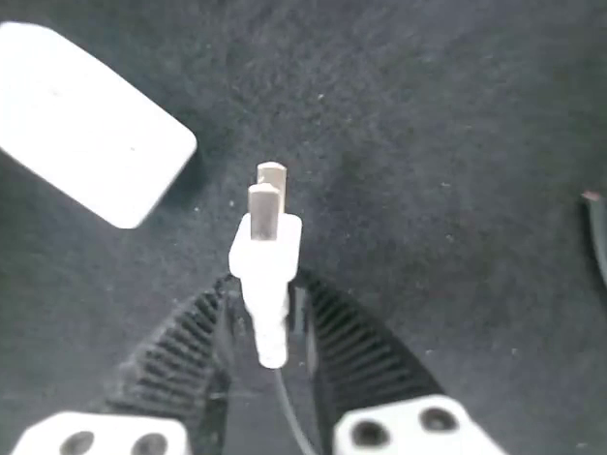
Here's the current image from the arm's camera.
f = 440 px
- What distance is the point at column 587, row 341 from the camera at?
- about 0.159 m
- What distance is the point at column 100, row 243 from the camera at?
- about 0.142 m
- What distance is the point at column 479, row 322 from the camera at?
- about 0.155 m
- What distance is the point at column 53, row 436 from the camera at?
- about 0.071 m
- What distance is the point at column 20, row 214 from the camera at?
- about 0.138 m
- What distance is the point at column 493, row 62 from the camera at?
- about 0.120 m
